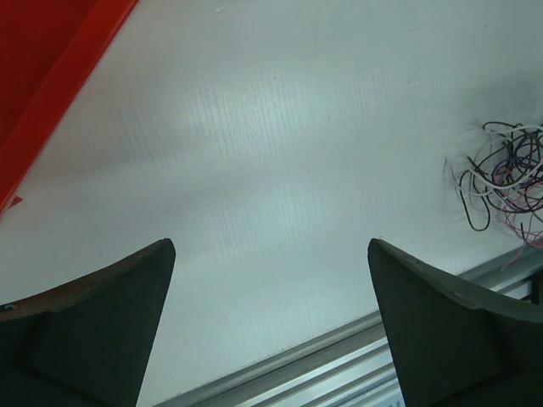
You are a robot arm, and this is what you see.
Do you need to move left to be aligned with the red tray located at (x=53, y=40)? yes
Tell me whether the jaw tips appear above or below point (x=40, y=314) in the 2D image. above
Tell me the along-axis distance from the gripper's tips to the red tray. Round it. approximately 13 centimetres
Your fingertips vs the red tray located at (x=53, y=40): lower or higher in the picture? lower
